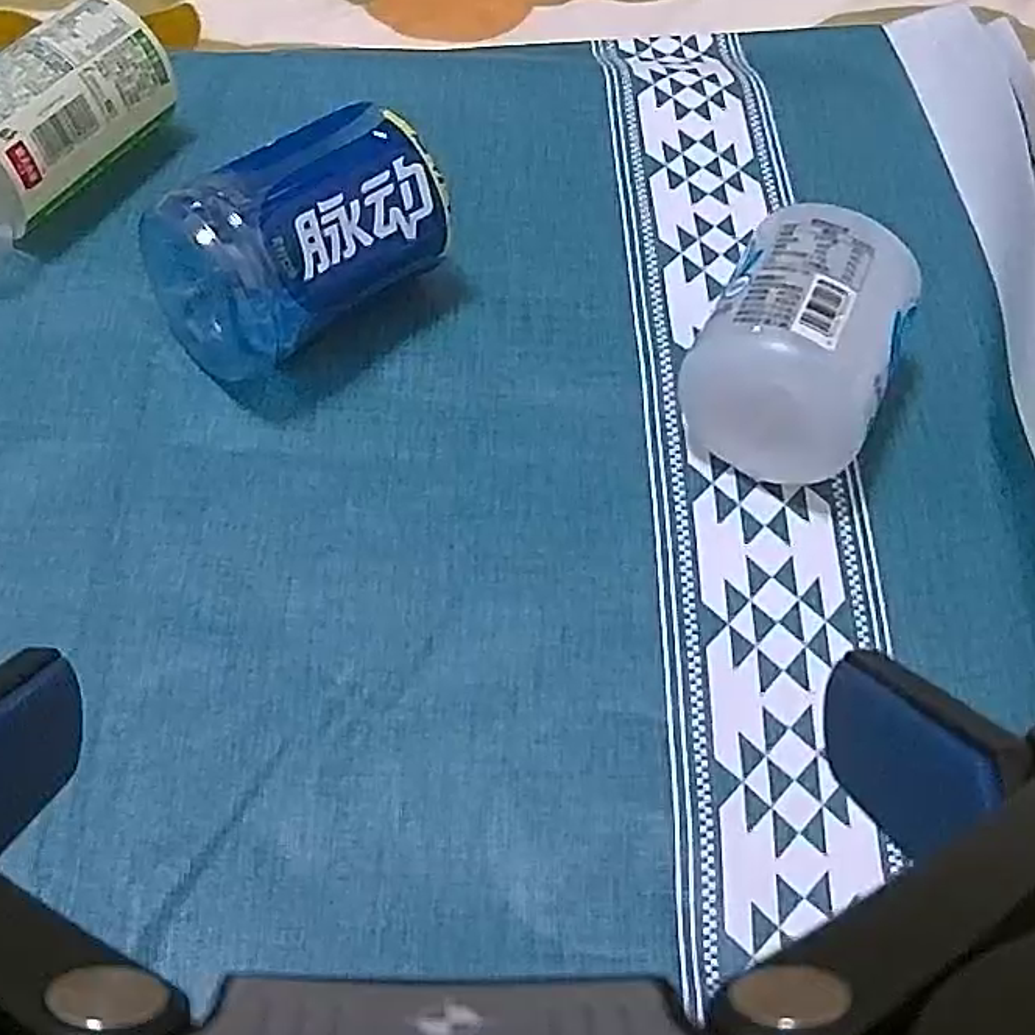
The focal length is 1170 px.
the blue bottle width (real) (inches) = 2
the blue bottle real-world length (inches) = 4
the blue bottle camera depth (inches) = 13
